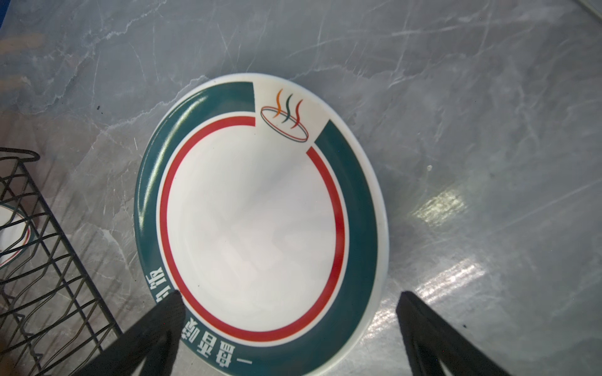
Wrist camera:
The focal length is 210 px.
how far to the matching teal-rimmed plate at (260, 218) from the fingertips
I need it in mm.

~70 millimetres

